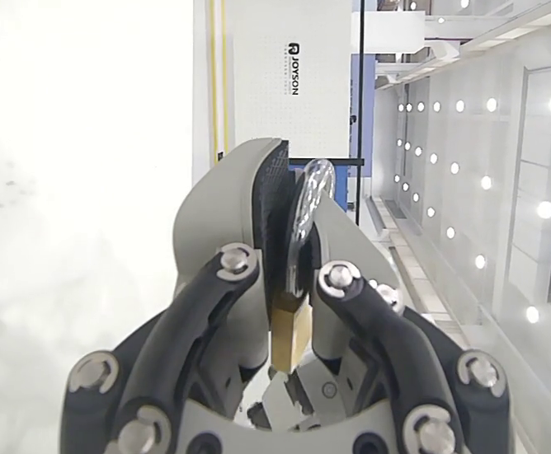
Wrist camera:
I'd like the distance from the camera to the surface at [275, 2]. 109.9 inches
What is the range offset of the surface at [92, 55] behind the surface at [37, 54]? 2.8 inches
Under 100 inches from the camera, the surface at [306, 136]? no
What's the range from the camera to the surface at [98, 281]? 17.5 inches
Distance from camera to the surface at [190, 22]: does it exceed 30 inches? no
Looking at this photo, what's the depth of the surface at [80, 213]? 15.4 inches
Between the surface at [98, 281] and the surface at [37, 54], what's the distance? 9.5 inches
